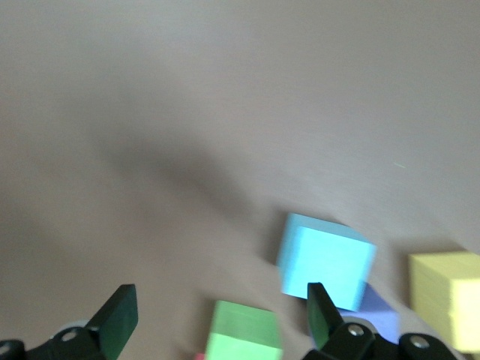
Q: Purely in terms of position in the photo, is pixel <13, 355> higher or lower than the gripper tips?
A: lower
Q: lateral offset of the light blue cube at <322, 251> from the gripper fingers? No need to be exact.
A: 76 mm right
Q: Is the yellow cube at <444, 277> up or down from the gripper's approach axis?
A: down
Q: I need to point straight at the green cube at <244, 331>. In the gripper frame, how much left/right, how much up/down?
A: 14 mm right and 81 mm down
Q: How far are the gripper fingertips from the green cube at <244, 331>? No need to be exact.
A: 114 mm
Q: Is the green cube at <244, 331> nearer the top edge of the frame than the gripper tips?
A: no
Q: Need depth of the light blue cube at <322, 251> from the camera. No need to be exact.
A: 230 mm
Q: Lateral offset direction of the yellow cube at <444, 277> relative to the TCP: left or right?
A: right
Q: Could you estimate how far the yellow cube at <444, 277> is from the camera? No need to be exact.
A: 239 mm
